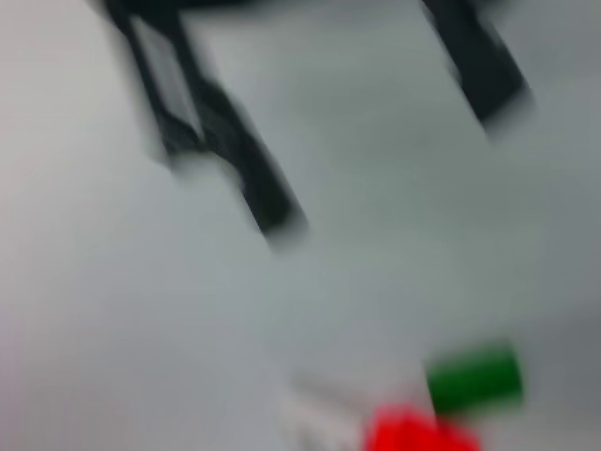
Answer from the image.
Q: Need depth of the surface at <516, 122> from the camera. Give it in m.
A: 0.334
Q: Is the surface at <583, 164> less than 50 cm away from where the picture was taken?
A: yes
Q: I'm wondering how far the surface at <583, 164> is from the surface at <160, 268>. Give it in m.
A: 0.170
